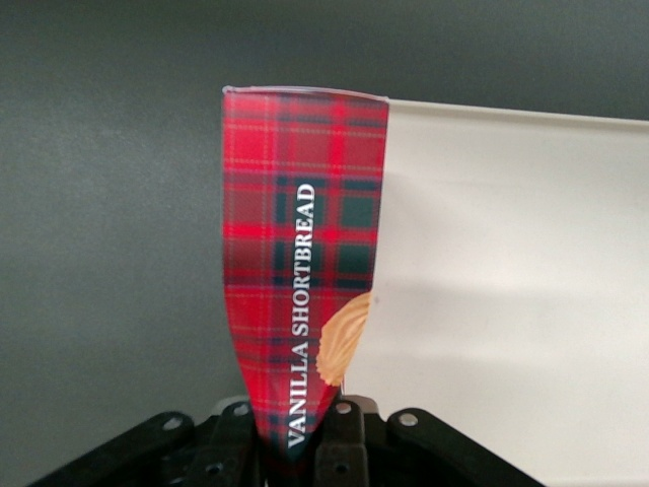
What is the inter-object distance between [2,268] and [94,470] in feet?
0.69

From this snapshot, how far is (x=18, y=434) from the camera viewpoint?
0.801 ft

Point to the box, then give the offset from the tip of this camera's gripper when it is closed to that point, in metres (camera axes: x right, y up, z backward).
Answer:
[298,254], offset (0.004, 0.051, 0.054)

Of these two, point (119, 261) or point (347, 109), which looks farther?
point (119, 261)

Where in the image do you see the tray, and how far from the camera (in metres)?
[508, 304], 0.277 metres

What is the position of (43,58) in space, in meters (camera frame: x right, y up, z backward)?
(-0.173, 0.116, -0.238)

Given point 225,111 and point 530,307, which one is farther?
point 530,307

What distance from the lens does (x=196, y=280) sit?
0.831ft

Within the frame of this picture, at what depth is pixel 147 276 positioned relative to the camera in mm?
250

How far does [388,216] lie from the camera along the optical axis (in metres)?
0.27

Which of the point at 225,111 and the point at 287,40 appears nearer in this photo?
the point at 225,111

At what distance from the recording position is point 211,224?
25.3 centimetres

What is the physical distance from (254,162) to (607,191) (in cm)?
28.4

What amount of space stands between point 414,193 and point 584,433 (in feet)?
0.71

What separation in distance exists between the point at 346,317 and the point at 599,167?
0.27 metres

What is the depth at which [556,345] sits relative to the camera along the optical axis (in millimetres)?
282

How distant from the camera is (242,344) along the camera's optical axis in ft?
0.37

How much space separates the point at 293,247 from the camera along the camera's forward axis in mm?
109

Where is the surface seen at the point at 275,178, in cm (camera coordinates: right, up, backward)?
(-1.4, 1.9, -10.6)
